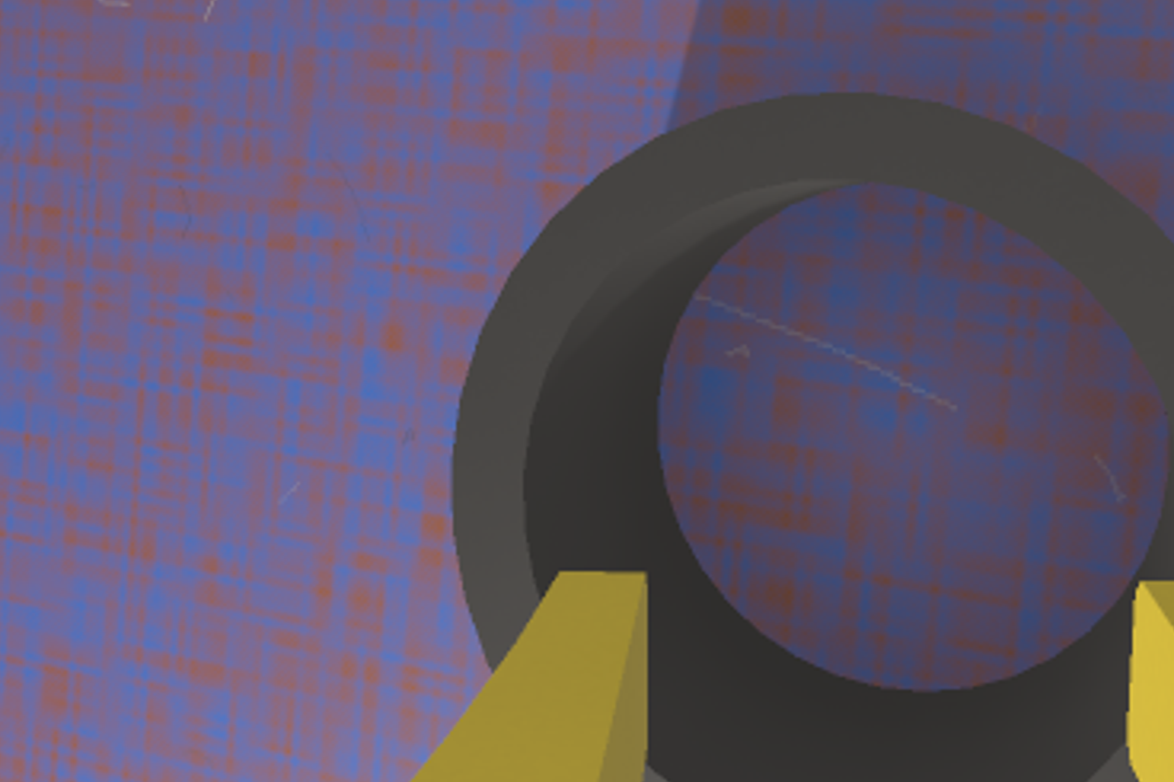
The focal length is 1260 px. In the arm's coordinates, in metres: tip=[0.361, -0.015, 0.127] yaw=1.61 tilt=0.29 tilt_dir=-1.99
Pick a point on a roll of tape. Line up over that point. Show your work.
Roll of tape: pixel (754, 719)
Spot straight below the gripper: (986, 441)
Gap right in the image: about -0.028 m
Gap up in the image: about -0.034 m
Image right, in the arm's axes = (cos(yaw), sin(yaw)) = (cos(1.61), sin(1.61)) = (-0.039, 0.999)
Image up, in the arm's axes = (-sin(yaw), cos(yaw)) = (-0.999, -0.039)
Move = gap right * image right + gap up * image up = -0.028 * (-0.039, 0.999) + (-0.034) * (-0.999, -0.039) = (0.035, -0.027) m
New position = tip + move = (0.361, -0.015) + (0.035, -0.027) = (0.396, -0.042) m
Length of the move = sqrt(0.035^2 + (-0.027)^2) = 0.044 m
Lined up before the move (within 0.02 m)? 0.044 >= 0.02, so no
